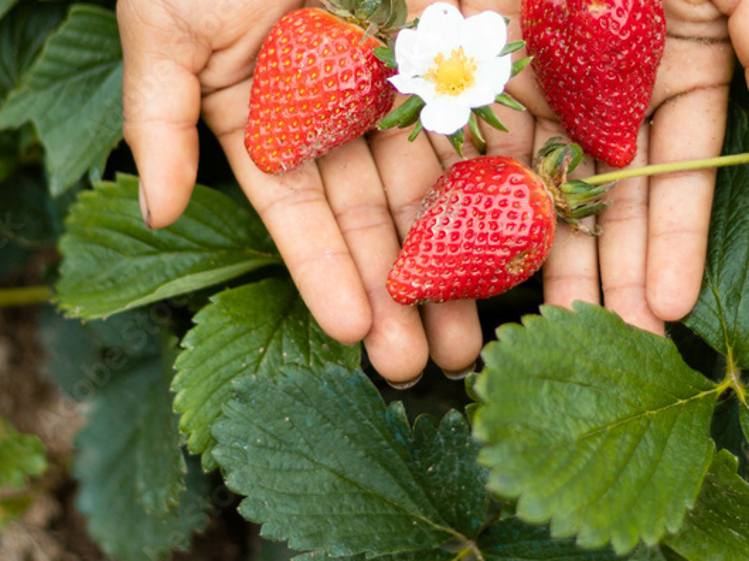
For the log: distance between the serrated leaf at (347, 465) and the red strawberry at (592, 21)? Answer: Around 0.107 metres, point to point.
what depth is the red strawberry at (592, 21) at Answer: 0.272 metres or so.
